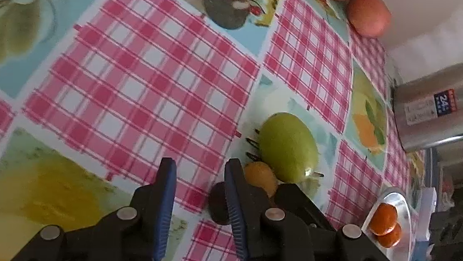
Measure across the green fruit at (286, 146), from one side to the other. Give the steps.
Physical span ≈ 3.6 cm
Opposite edges: (266, 163), (309, 130)
Span in pixels = √((309 − 266)² + (163 − 130)²) = 54 px
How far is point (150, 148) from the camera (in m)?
0.144
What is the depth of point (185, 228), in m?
0.141
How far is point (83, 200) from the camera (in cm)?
11.9
